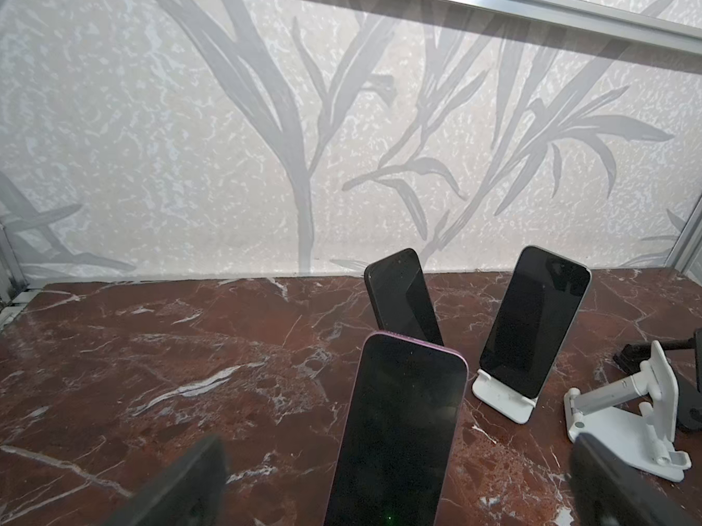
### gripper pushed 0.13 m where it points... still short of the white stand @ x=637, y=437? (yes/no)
Yes

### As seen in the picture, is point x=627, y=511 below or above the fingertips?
Below

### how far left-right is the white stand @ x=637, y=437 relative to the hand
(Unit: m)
0.26 right

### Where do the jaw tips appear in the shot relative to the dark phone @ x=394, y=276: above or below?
Below

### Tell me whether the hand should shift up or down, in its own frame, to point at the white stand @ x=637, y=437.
down

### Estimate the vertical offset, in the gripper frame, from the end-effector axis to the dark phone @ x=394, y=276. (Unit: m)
0.08 down

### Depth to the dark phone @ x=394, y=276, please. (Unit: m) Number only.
0.33

